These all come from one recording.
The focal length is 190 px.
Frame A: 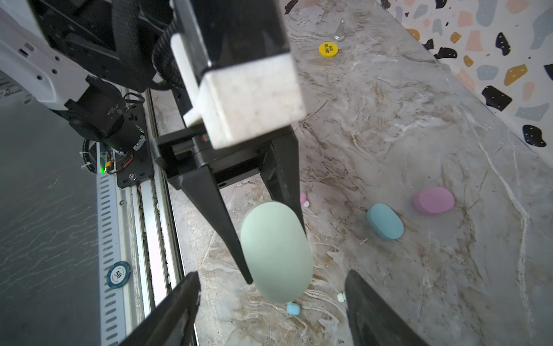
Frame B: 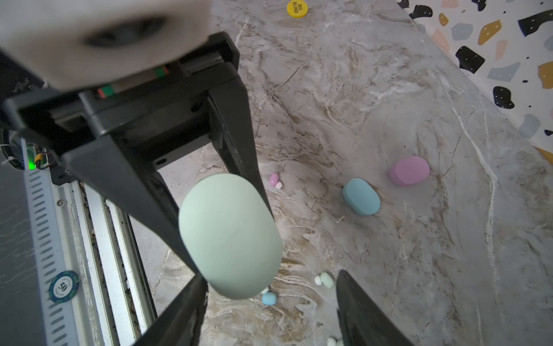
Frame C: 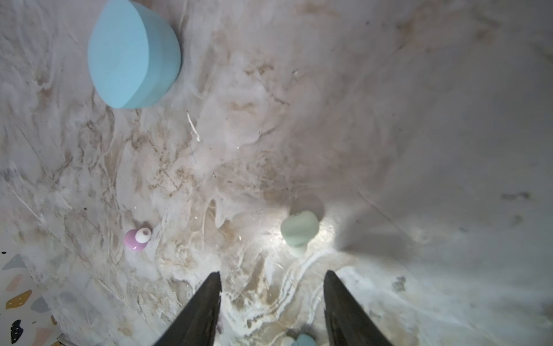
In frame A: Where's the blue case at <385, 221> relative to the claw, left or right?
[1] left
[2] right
2
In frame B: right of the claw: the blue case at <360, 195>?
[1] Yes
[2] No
1
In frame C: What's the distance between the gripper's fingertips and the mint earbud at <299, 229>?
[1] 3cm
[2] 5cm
1
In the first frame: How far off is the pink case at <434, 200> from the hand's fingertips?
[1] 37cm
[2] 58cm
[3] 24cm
1
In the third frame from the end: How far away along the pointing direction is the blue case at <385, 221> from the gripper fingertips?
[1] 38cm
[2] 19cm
2
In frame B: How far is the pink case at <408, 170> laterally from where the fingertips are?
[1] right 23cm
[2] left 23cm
1
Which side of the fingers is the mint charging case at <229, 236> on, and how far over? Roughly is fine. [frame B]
left 2cm
